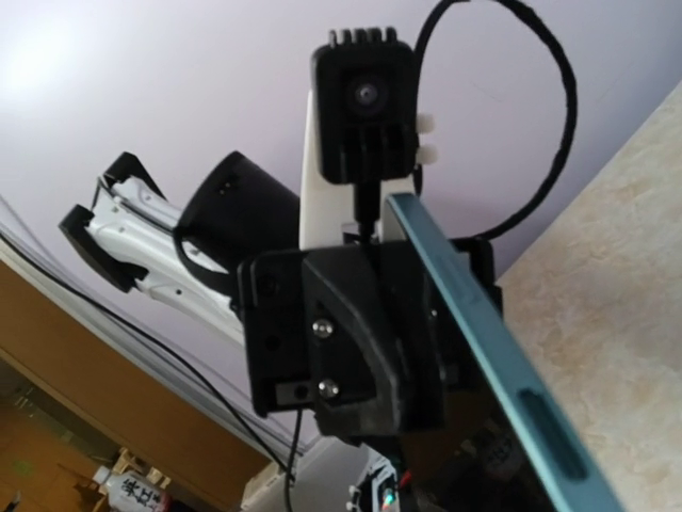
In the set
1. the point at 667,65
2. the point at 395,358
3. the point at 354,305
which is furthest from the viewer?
the point at 667,65

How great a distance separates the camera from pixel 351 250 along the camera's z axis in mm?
188

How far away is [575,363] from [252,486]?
2.055 ft

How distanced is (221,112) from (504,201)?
15.15 inches

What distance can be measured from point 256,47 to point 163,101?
0.138m

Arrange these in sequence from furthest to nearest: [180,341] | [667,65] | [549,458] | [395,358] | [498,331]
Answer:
1. [180,341]
2. [667,65]
3. [395,358]
4. [498,331]
5. [549,458]

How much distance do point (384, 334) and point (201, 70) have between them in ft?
1.959

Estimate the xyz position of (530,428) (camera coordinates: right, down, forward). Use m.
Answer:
(0.025, 0.022, 0.067)

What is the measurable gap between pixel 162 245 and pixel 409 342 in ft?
1.016

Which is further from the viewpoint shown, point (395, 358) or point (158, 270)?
point (158, 270)

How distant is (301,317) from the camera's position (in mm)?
198

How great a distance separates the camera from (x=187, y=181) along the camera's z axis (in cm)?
70.1

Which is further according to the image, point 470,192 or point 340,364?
point 470,192

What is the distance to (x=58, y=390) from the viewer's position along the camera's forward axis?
1.488 meters

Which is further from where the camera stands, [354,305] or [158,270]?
[158,270]

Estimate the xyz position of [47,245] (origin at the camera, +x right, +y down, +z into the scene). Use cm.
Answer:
(-42.0, -1.5, 73.5)

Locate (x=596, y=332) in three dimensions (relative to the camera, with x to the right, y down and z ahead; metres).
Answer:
(0.231, 0.067, 0.452)

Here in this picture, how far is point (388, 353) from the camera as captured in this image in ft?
0.431

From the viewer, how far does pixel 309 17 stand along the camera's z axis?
62.4 centimetres

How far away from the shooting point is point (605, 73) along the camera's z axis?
2.088ft

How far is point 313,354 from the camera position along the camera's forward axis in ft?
0.616

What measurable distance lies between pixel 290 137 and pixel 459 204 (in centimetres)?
23.6

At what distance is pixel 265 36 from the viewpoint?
634 mm
